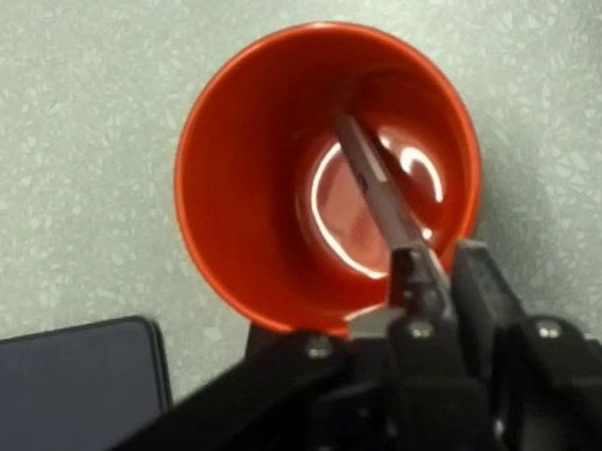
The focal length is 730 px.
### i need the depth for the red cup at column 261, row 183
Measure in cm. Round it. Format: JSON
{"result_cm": 25}

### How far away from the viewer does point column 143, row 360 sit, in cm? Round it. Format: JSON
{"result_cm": 31}

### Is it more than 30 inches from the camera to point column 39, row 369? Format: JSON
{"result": false}

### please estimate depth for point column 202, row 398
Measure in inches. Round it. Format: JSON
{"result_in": 4}

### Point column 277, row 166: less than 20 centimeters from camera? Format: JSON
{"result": false}

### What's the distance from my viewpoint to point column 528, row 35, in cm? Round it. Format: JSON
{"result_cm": 27}

